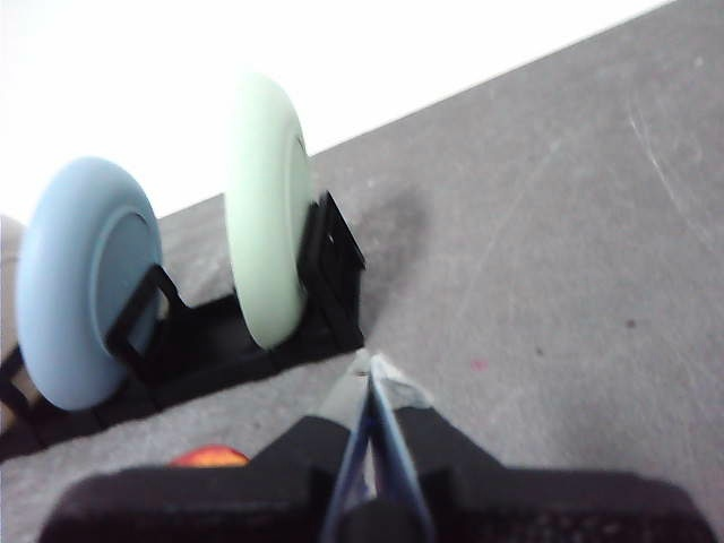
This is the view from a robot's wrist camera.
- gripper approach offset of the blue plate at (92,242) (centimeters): 22.4
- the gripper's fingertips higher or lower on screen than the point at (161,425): higher
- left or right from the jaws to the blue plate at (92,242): left
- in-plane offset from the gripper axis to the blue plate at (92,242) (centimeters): 19.3 left / 3.8 down
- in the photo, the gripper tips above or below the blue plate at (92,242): below
